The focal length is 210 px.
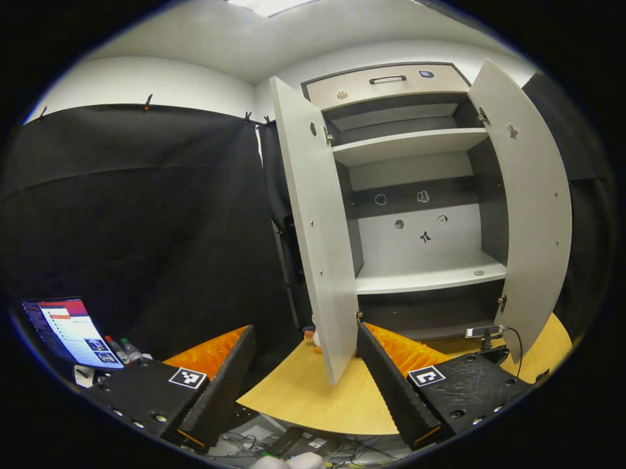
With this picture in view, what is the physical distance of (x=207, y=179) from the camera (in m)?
0.93

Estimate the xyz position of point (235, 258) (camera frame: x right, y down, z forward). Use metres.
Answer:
(-0.403, 0.143, 1.018)

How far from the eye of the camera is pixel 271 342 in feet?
3.58

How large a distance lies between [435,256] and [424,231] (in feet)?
0.41

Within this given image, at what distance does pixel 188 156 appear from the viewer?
33.20 inches

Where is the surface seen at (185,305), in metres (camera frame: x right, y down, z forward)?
(-0.603, 0.382, 0.800)

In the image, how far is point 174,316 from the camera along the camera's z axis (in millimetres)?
747

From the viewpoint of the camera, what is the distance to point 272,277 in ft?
3.85

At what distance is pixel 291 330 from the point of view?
1221 millimetres

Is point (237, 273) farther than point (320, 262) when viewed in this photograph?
Yes

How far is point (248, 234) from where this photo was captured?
1.09 m

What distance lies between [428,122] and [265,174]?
96.6cm

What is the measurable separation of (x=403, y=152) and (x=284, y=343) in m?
1.34

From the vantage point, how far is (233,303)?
0.98 meters

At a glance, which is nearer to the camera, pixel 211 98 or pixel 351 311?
pixel 351 311

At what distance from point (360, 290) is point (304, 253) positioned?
313 millimetres

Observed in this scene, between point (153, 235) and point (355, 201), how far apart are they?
35.04 inches

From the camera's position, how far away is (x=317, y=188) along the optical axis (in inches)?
16.51

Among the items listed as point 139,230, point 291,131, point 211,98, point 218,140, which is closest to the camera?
point 291,131

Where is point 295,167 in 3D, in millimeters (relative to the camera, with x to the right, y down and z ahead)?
(-31, -133, 343)

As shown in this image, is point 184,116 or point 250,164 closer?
point 184,116

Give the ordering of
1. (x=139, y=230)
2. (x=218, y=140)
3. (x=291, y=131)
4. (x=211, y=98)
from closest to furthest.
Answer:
1. (x=291, y=131)
2. (x=139, y=230)
3. (x=218, y=140)
4. (x=211, y=98)

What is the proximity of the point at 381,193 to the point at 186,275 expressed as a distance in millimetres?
951
